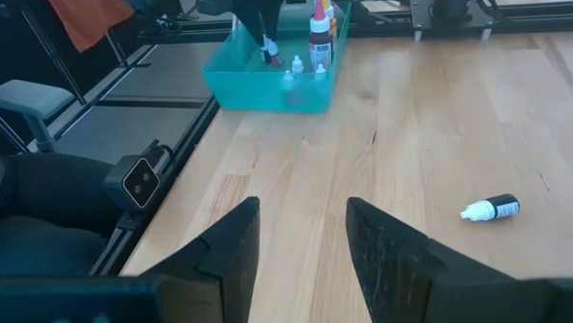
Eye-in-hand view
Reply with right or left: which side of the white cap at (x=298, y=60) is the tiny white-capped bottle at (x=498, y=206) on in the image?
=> Right
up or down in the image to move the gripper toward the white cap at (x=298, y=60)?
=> Up
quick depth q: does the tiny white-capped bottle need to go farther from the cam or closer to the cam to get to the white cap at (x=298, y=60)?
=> Farther
